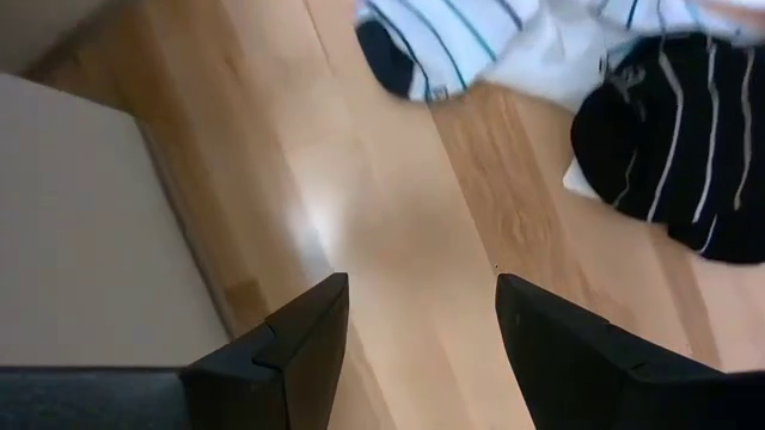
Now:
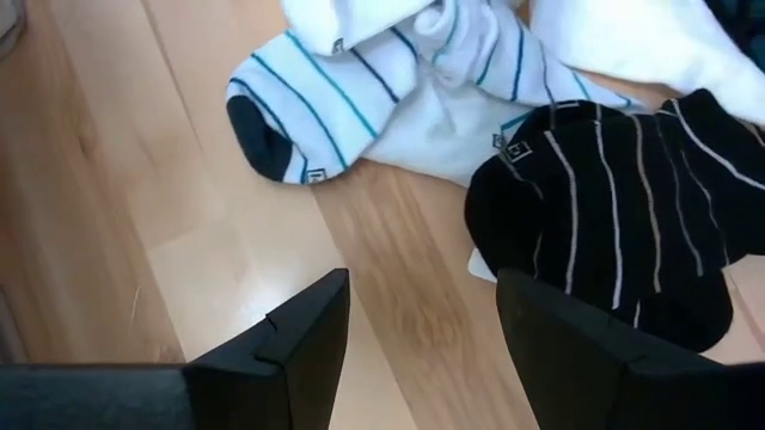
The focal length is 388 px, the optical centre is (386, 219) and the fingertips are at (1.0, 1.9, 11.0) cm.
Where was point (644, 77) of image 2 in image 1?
out of view
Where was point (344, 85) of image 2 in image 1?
[464, 8]
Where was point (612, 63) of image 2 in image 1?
out of view
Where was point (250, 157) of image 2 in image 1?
[377, 74]
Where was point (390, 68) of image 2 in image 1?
out of view
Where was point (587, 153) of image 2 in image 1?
[696, 78]
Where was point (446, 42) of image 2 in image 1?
out of view
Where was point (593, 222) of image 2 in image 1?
[690, 143]
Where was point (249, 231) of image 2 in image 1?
[372, 140]
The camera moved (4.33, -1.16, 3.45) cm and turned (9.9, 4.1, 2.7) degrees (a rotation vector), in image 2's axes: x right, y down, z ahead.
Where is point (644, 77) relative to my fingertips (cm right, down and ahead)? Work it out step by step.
Match in image 1: out of view, so can't triangulate
Estimated depth ≈ 19.8 cm
Right of the camera ≈ 13.4 cm
Down from the camera ≈ -7.4 cm
Offset = (right, down, depth) - fingertips = (13.4, -7.4, 19.8) - (1.0, 1.9, 11.0) = (12.4, -9.3, 8.8) cm
Between the fingers? no
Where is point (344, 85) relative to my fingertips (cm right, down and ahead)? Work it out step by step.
Match in image 1: (464, 8)
Lens distortion: small
Without the rotation = (464, 8) rotated by (-9.9, -4.1, -2.7) degrees = (423, 87)
Parallax in x = 423 - 344 = 79 px
Pixels from centre = 423 - 386 = 37 px
Depth = (focal length * move right - pixels from centre * move ahead) / parallax = (388 * 4.33 - 37 * 3.45) / 79 = (1680.04 - 127.65) / 79 = 1552.39 / 79 = 19.7 cm
Right of the camera = (x - centre x) * depth / focal length = (344 - 386) * 19.7 / 388 = -2.1 cm
Down from the camera = (y - centre y) * depth / focal length = (85 - 219) * 19.7 / 388 = -6.8 cm
Offset = (right, down, depth) - fingertips = (-2.1, -6.8, 19.7) - (1.0, 1.9, 11.0) = (-3.1, -8.7, 8.7) cm
Between the fingers? no
